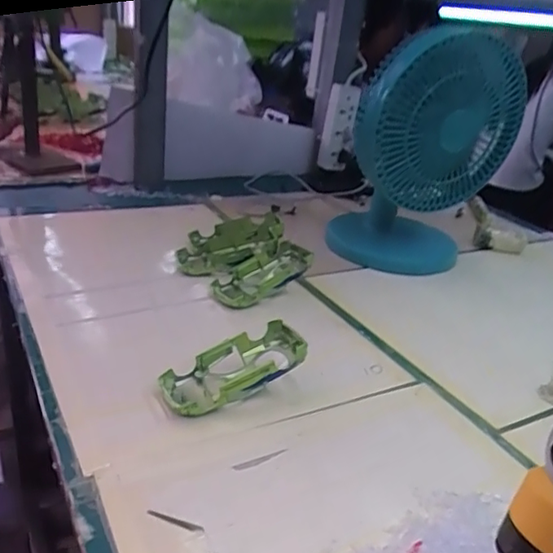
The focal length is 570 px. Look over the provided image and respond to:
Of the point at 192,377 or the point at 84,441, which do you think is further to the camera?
the point at 192,377

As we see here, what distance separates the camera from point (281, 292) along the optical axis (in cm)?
67.5

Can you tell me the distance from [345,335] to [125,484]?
287mm

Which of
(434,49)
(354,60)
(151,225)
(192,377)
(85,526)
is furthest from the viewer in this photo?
(354,60)

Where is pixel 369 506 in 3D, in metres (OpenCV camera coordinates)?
(0.067, 0.166, 0.408)

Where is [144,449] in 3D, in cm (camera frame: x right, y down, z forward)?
(-10.1, 13.3, 43.2)

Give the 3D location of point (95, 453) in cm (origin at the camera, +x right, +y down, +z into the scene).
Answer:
(-13.4, 13.1, 41.7)

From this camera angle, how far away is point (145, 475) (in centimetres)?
41.5

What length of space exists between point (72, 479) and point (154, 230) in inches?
21.36

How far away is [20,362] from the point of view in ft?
3.275

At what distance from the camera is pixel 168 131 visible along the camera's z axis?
104.6 cm

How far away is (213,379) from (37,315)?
0.219 meters

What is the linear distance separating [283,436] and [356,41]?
0.868m

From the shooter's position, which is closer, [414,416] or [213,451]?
[213,451]

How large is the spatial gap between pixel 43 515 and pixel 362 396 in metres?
1.062

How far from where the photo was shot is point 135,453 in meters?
0.428

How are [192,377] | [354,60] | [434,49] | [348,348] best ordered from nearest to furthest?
1. [192,377]
2. [348,348]
3. [434,49]
4. [354,60]

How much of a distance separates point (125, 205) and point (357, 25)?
22.13 inches

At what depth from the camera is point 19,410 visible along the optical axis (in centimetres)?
108.9

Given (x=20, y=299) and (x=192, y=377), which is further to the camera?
(x=20, y=299)

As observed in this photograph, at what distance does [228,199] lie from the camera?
99.6 cm

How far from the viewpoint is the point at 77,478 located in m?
0.396

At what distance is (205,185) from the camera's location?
3.400 feet
